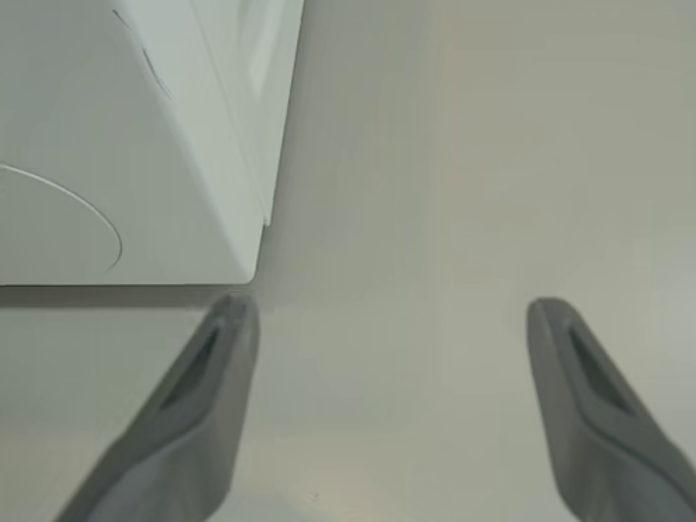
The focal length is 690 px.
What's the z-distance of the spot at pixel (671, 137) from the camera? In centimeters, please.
It's roughly 44.6 cm from the lens.
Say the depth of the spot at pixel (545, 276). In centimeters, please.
About 39.3 cm.
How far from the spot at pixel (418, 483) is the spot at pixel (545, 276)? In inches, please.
Estimated: 5.6 in.
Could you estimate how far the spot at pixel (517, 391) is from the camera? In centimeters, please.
That's 35.3 cm.
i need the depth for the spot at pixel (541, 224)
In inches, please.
Its depth is about 16.4 in.
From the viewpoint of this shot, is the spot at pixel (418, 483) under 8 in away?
No.
